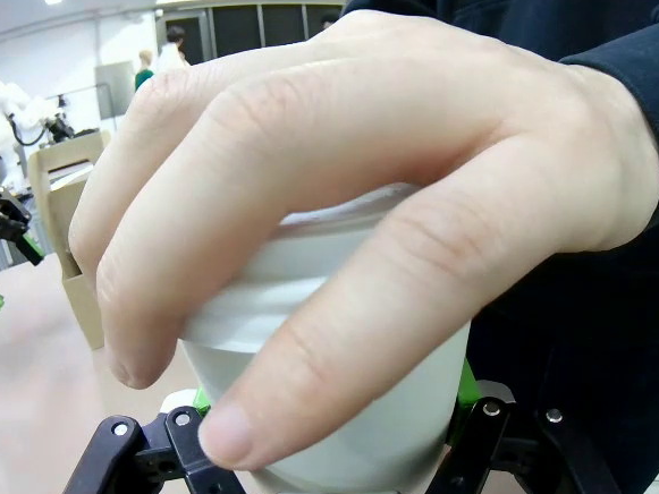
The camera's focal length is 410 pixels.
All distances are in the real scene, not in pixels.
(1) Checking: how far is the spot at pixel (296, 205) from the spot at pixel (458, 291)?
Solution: 3 centimeters
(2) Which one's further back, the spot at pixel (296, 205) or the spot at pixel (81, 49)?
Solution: The spot at pixel (81, 49)
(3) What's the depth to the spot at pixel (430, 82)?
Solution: 7 centimeters
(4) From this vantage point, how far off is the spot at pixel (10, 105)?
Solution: 158 centimeters
